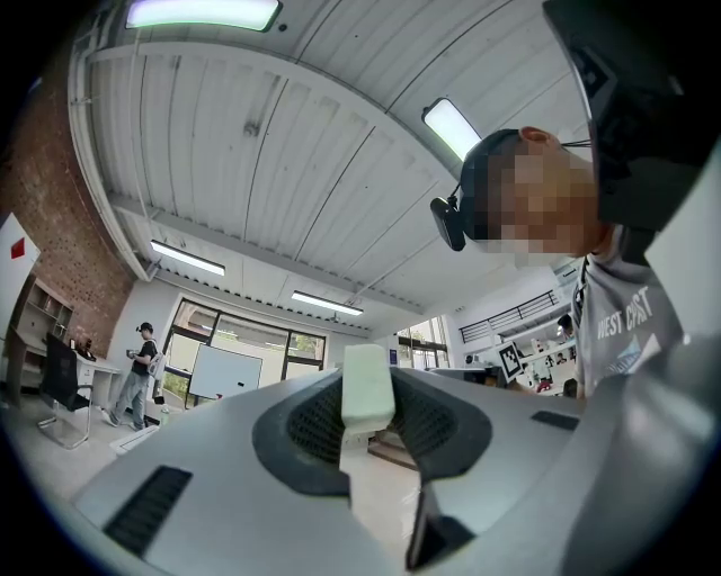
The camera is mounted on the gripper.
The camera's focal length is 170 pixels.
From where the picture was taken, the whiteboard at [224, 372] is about 8 feet away.
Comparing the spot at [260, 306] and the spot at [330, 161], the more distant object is the spot at [260, 306].
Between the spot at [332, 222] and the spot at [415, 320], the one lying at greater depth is the spot at [415, 320].
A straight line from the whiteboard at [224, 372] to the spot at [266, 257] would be 7 feet long.
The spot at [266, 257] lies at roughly 7 feet from the camera.
